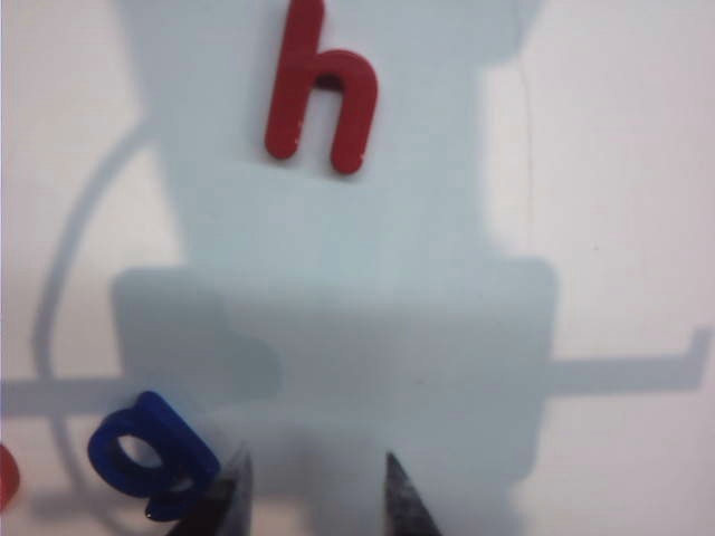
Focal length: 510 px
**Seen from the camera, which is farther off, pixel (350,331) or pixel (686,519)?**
pixel (686,519)

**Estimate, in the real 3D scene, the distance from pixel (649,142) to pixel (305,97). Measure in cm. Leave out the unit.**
7.8

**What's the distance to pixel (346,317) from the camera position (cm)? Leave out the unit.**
12.3

